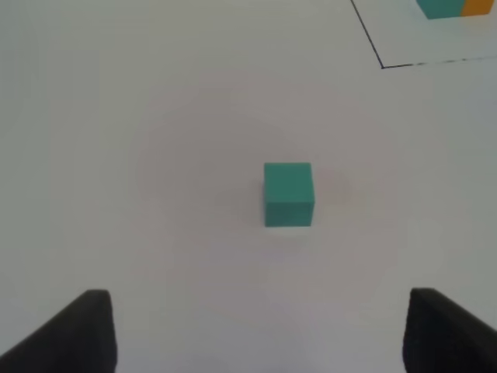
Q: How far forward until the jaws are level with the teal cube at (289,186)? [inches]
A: About 9.1 in, forward only.
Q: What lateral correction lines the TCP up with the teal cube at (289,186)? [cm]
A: My estimate is 2.6 cm right.
